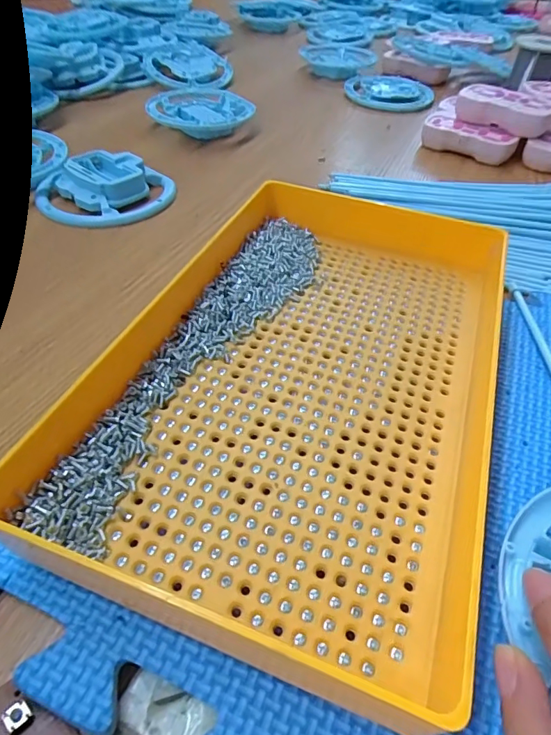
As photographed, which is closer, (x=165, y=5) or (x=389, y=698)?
(x=389, y=698)

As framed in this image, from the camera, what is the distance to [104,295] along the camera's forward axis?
288 mm

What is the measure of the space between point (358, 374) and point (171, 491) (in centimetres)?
9.9

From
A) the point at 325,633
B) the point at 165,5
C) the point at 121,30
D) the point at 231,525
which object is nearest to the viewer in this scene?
the point at 325,633

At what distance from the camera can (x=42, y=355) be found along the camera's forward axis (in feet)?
0.817

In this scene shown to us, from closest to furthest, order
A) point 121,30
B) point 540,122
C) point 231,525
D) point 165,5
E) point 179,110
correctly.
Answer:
point 231,525 < point 540,122 < point 179,110 < point 121,30 < point 165,5

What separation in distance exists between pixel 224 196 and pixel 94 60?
295mm

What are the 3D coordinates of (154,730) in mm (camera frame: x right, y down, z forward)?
(-36, 109, 140)

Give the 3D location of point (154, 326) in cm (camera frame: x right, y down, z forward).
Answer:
(-5.5, -1.9, 21.3)

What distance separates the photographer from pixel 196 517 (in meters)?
0.167

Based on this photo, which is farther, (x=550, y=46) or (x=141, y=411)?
(x=550, y=46)

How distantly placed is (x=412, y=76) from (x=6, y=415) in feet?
2.088

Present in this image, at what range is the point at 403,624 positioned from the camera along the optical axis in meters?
0.145

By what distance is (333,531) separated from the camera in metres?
0.165

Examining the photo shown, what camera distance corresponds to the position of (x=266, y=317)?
0.800ft

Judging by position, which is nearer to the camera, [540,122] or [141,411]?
[141,411]

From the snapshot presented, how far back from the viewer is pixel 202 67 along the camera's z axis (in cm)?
57.7

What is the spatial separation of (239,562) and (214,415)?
63mm

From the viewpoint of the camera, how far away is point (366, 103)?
0.548 metres

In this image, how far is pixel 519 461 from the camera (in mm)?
202

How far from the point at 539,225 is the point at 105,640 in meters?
0.376

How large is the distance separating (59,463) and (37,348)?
4.23 inches

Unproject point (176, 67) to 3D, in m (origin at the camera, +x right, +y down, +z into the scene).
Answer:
(-0.120, -0.364, 0.568)
